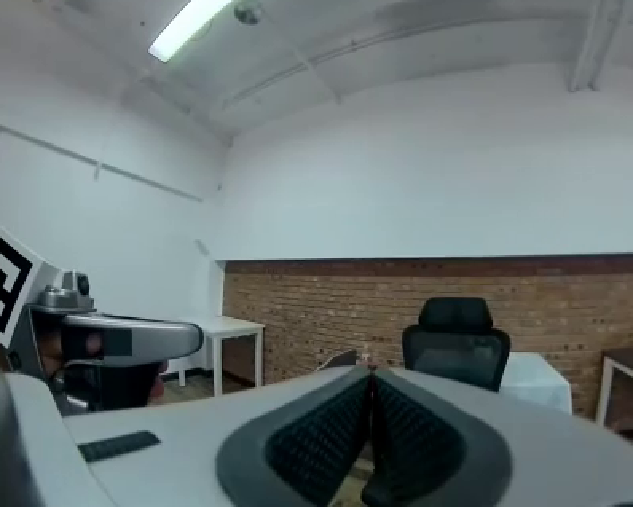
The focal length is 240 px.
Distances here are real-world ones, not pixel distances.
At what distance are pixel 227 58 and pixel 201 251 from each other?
204.9 centimetres

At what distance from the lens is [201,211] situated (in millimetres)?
2851

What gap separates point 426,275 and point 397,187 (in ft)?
2.28

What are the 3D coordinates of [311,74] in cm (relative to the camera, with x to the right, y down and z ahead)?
(-11.1, -163.3, 193.8)

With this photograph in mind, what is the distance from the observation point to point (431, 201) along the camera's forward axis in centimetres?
154.2

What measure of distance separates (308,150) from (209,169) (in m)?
1.42

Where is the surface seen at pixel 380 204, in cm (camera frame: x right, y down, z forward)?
(47.7, -37.5, 176.6)

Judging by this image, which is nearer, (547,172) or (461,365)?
(461,365)

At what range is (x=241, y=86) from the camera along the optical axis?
2255mm

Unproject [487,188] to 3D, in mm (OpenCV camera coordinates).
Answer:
(1122, -445, 1321)

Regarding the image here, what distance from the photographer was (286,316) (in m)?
2.32

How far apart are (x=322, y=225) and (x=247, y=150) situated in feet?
5.12

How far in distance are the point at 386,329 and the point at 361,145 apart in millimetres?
1528

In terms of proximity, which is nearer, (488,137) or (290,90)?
(488,137)

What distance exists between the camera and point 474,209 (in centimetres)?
136.3

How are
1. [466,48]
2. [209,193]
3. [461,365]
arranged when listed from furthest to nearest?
[209,193]
[466,48]
[461,365]

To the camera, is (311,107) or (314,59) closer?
(314,59)

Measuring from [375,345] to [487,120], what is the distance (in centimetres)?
193.3

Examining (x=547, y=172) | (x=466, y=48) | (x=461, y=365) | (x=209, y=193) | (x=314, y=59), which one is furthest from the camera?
(x=209, y=193)

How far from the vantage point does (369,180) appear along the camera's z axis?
6.056ft

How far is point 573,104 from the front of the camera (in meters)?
0.95

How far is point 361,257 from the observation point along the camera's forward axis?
1810mm

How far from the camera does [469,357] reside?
2.970 ft
